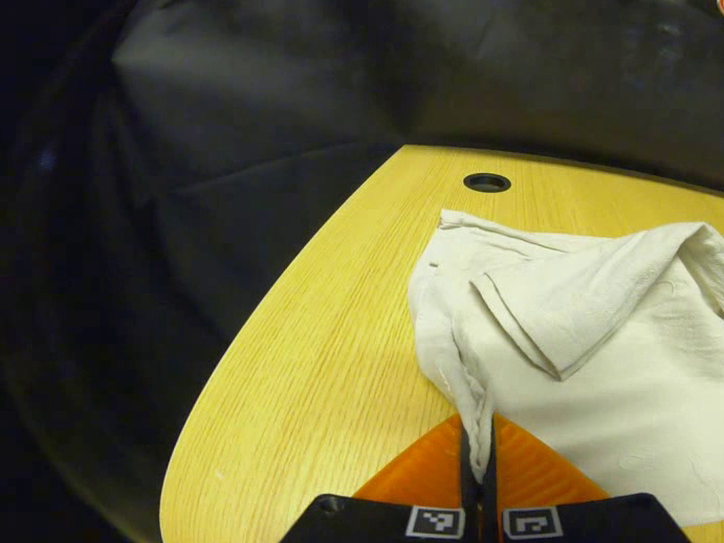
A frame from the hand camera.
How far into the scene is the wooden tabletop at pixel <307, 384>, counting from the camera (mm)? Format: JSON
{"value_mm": 179}
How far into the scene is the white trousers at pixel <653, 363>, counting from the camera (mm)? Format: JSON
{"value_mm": 118}
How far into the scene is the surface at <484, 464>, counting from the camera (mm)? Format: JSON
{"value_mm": 93}
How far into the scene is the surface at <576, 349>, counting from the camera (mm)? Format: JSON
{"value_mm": 132}
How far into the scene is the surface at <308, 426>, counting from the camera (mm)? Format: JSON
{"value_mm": 157}
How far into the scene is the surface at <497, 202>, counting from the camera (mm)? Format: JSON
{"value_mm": 306}
